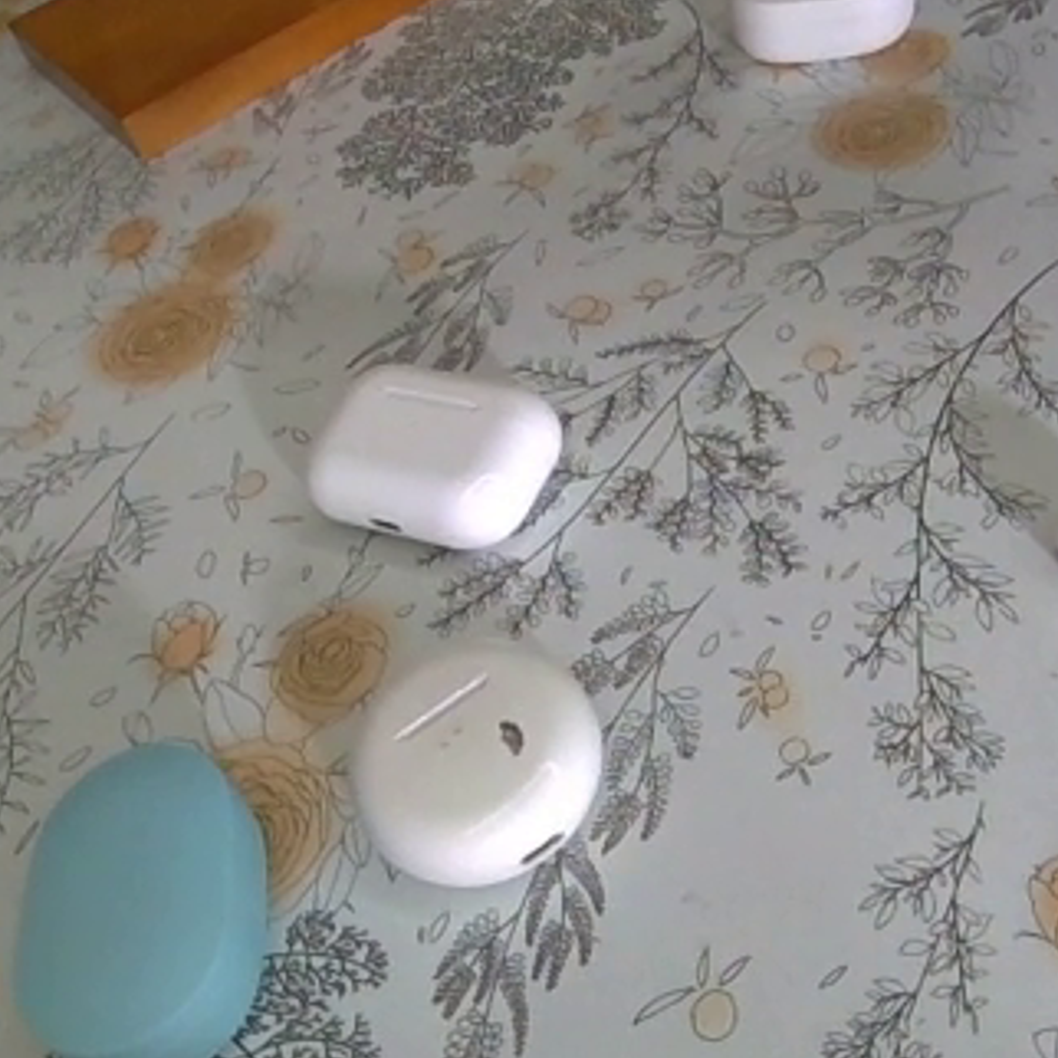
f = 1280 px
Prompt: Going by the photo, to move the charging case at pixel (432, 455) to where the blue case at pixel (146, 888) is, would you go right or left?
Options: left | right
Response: left

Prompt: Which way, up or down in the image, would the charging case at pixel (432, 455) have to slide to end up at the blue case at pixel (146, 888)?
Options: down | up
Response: down

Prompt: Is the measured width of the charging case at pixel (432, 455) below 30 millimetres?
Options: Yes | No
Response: No

